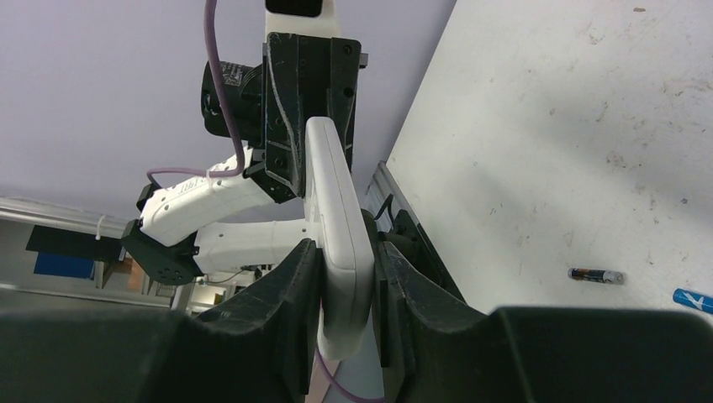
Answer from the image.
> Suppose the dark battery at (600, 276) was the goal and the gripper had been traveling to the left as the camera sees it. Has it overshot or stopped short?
overshot
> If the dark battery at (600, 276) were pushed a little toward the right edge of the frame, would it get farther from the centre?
yes
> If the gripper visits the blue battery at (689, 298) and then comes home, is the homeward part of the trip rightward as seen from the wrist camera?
no
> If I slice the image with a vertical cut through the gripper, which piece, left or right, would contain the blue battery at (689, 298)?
right
